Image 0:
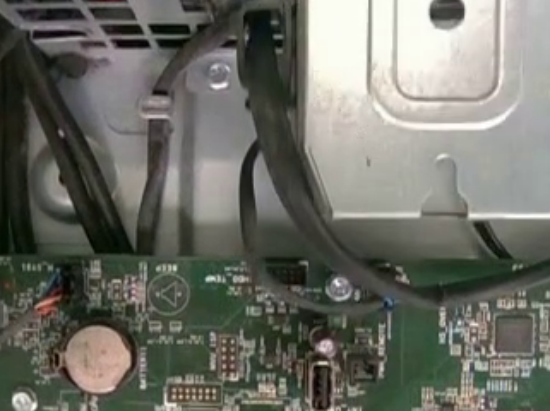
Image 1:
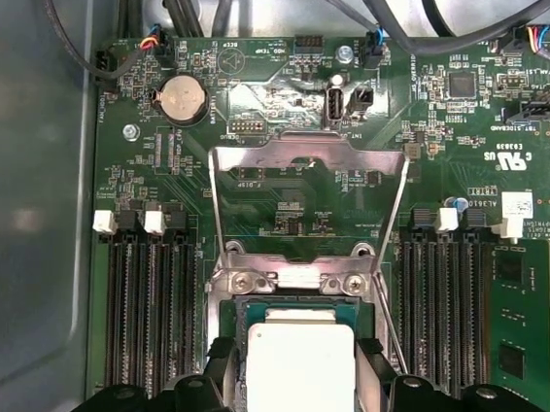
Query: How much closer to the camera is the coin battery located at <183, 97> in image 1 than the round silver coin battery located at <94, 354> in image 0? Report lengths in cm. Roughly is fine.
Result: 3 cm
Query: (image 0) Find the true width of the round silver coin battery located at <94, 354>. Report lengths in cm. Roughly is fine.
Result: 2 cm
